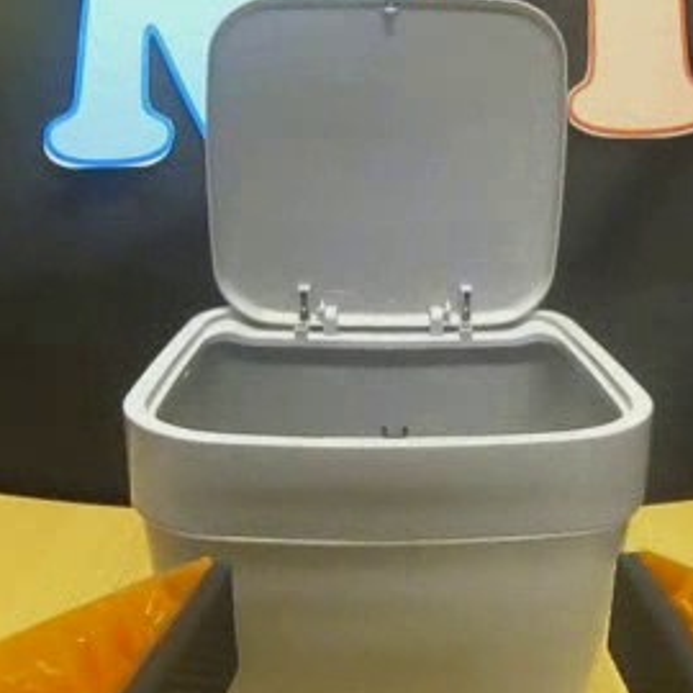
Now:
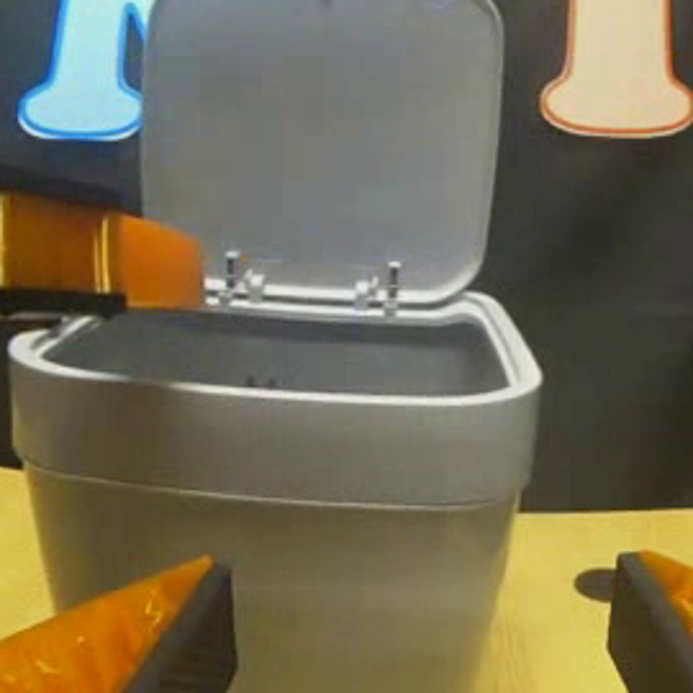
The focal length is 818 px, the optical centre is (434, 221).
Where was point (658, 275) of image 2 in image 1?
[688, 272]
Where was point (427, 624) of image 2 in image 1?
[535, 644]
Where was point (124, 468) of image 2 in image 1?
[249, 522]
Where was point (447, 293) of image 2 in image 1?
[519, 313]
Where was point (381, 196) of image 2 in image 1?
[451, 221]
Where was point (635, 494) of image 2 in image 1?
[674, 481]
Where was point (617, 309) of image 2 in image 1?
[647, 305]
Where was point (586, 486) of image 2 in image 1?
hidden
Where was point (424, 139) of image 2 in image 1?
[485, 163]
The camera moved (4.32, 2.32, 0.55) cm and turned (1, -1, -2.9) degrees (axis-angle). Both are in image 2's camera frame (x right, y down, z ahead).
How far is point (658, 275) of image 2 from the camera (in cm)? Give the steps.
Match in image 1: (688, 272)
Lens distortion: too large to triangulate
Estimated depth ≈ 75.5 cm
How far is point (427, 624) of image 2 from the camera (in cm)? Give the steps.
Match in image 1: (535, 644)
Lens distortion: too large to triangulate
Estimated depth ≈ 27.9 cm
